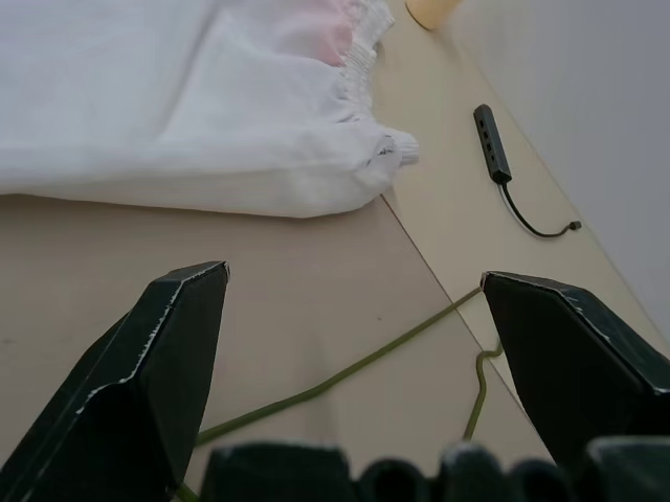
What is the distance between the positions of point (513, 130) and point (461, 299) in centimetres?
36.9

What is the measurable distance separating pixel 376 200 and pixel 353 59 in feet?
0.366

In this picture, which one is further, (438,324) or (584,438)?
(438,324)

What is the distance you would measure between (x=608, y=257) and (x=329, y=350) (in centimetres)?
51.7

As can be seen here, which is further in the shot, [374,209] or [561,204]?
[561,204]

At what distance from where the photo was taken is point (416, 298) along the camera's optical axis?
0.969 feet

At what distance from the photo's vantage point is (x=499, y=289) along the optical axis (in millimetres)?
95

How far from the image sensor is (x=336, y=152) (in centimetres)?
23.2

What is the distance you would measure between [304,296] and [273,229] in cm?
4.4

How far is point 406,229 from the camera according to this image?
0.308 meters

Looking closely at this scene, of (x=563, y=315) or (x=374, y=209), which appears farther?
(x=374, y=209)

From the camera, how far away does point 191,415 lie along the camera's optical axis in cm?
7.2

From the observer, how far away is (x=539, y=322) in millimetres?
77

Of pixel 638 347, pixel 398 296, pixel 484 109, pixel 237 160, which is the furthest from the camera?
pixel 484 109

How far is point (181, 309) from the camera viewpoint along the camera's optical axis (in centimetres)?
7.0

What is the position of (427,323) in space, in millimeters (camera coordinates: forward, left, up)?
(282, -66, -51)

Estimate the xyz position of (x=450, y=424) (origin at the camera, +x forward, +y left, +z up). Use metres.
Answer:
(0.254, -0.074, -0.108)

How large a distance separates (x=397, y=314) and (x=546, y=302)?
203mm

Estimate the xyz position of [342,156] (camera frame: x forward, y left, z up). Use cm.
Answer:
(23.4, -0.7, 5.2)

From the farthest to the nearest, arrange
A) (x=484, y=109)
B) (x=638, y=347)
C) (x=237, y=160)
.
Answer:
(x=484, y=109) > (x=237, y=160) > (x=638, y=347)

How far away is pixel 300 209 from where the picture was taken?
0.235 metres

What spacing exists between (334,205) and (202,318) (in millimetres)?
172

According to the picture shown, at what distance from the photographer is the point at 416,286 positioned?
30.4cm
